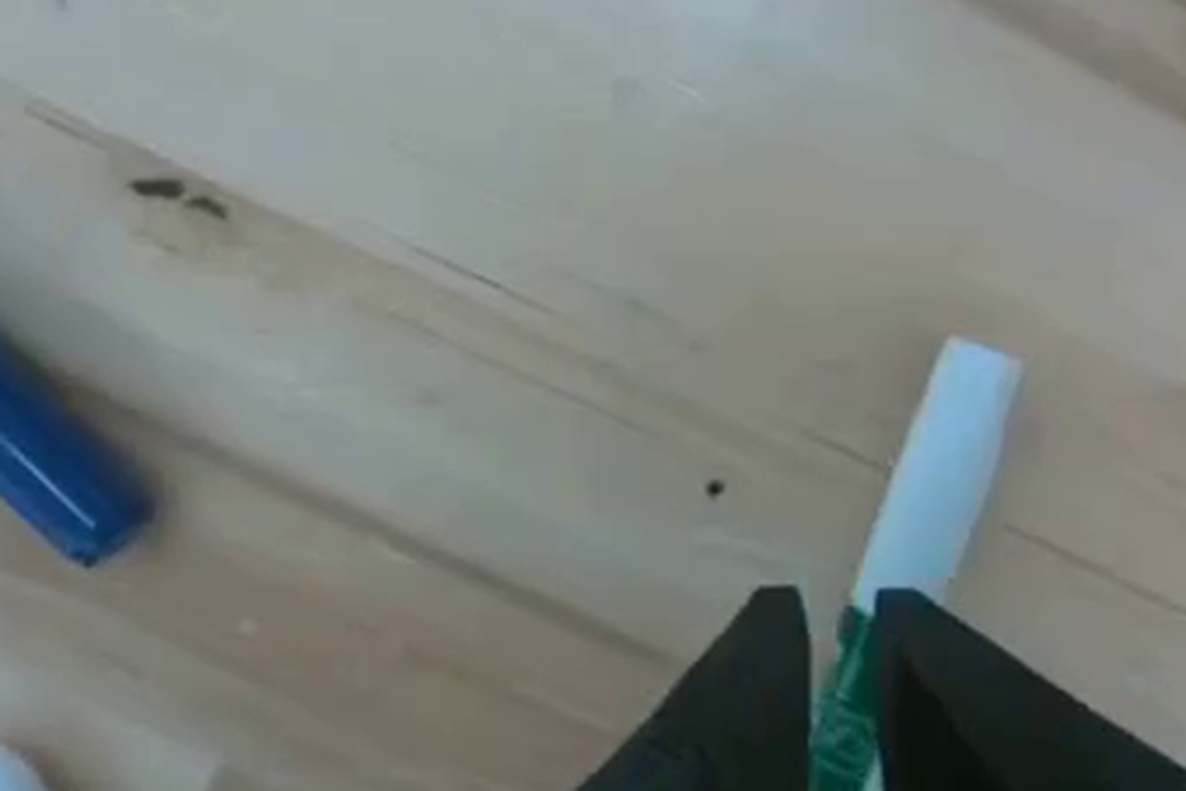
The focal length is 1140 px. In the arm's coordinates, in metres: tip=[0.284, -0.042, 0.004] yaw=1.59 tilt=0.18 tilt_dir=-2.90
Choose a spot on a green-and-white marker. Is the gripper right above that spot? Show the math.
Green-and-white marker: at (953, 446)
Spot straight below the gripper: (827, 570)
Error right in the image ≈ 0.012 m
Error up in the image ≈ 0.015 m
Image right, in the arm's axes = (cos(yaw), sin(yaw)) = (cos(1.59), sin(1.59)) = (-0.019, 1.000)
Image up, in the arm's axes = (-sin(yaw), cos(yaw)) = (-1.000, -0.019)
Move = error right × image right + error up × image up = 0.012 × (-0.019, 1.000) + 0.015 × (-1.000, -0.019) = (-0.015, 0.012) m
Goal = tip + move = (0.284, -0.042) + (-0.015, 0.012) = (0.269, -0.030) m
Length of the move = √((-0.015)² + 0.012²) = 0.019 m
Lined up (within 0.02 m)? 0.019 < 0.02, so yes
